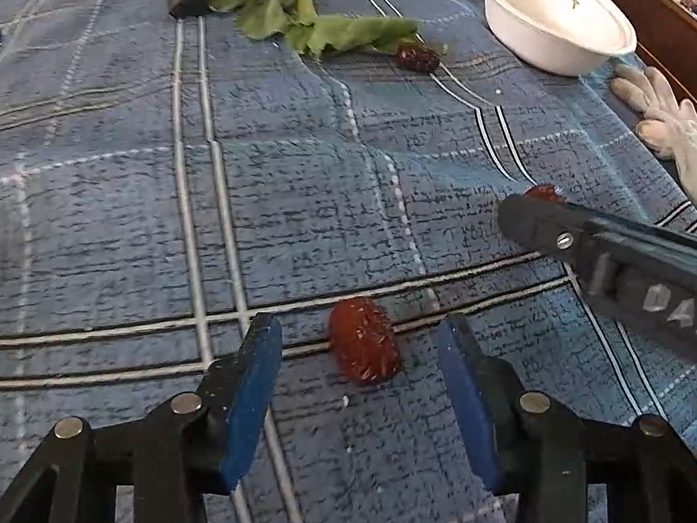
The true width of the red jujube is 0.021 meters.
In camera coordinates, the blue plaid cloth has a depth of 0.135 meters.
